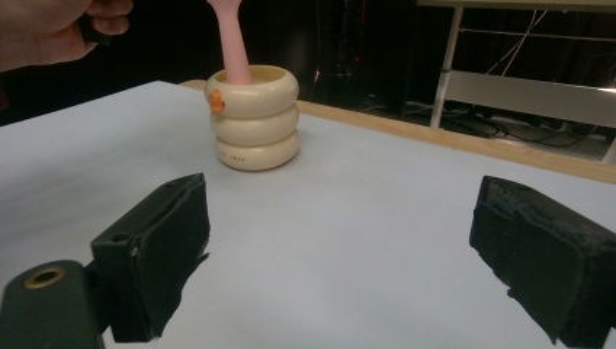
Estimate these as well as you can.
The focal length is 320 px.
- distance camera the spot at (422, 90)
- 180.9cm
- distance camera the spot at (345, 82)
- 196.5cm
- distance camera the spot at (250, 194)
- 32.8cm
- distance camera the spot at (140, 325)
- 6.7cm
